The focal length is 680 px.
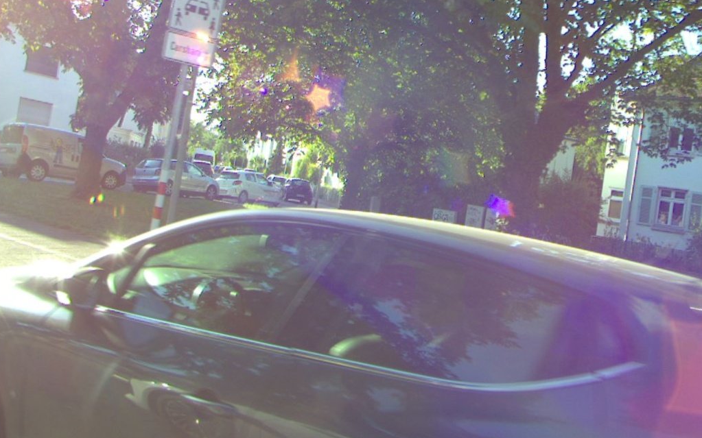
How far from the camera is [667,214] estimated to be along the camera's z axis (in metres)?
34.5

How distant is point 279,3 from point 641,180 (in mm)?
25059

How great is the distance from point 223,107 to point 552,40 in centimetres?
1402

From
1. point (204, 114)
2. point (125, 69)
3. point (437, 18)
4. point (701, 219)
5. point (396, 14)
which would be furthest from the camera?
point (701, 219)

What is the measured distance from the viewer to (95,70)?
16.0 meters

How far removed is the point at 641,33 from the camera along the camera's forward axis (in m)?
6.92

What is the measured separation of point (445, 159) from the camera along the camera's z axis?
2226 centimetres

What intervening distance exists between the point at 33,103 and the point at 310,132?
19.2 meters

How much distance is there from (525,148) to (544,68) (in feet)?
4.82

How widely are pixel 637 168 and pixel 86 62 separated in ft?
80.9

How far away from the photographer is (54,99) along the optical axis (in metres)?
35.9

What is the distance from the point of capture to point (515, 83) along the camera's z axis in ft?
35.5

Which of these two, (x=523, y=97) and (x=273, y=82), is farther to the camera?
(x=273, y=82)

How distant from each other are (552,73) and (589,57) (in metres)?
1.40

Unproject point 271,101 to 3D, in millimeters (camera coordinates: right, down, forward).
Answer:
(-2403, -3438, 20502)

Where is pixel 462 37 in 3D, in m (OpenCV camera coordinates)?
(2.01, -3.15, 11.89)

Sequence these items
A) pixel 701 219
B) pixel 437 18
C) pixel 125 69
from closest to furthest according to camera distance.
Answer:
pixel 437 18 < pixel 125 69 < pixel 701 219

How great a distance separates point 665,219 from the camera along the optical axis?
32.7m

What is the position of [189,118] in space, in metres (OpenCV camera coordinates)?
(-2.44, -1.48, 10.36)

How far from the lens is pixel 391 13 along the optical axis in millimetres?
9327

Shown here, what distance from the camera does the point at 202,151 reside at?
187 feet

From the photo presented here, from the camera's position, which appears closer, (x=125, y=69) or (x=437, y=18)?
(x=437, y=18)

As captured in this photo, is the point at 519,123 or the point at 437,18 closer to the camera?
the point at 437,18
